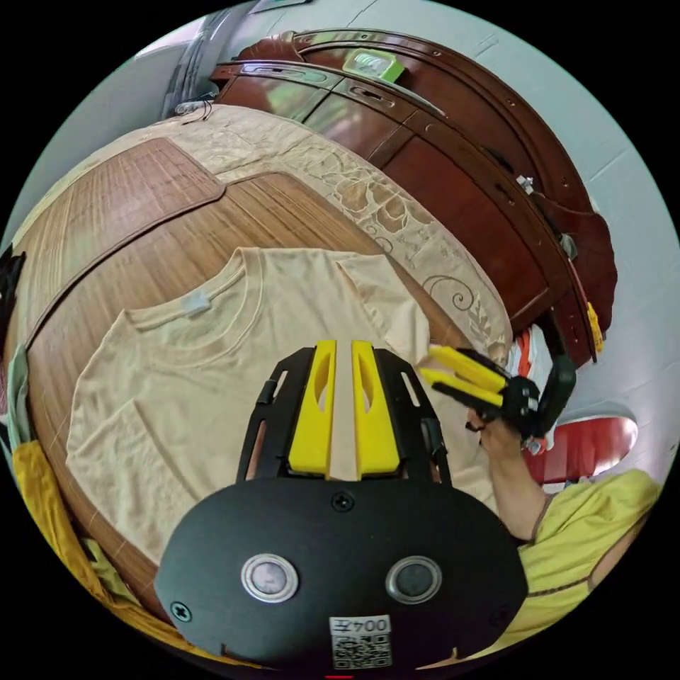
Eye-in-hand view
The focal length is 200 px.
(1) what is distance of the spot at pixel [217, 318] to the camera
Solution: 29.6 cm
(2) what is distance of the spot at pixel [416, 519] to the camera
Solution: 4.1 cm
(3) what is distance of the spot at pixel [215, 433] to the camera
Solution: 24.2 cm
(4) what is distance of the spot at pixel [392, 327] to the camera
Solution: 44.5 cm
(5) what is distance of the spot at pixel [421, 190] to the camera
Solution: 54.2 cm
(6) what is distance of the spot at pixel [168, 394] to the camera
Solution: 22.5 cm
